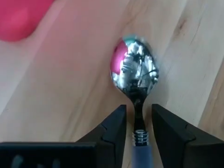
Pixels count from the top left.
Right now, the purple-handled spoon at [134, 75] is 3 centimetres from the gripper tips.
